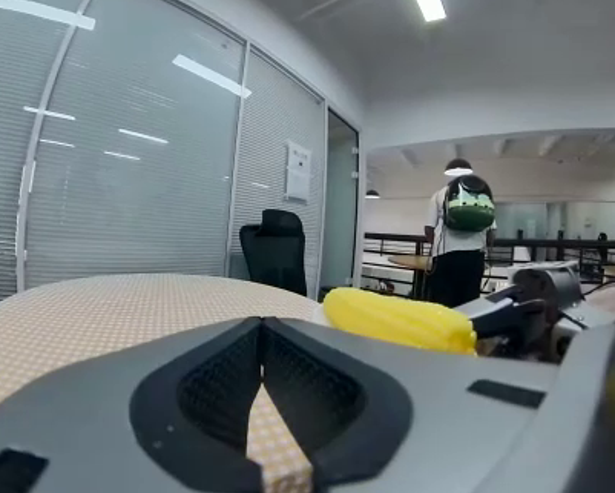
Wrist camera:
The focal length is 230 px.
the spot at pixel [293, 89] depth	170.1 cm.
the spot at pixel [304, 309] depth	76.1 cm.
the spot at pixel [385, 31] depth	207.6 cm.
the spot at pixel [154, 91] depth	81.7 cm.
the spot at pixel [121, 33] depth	59.1 cm.
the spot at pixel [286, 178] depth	171.6 cm.
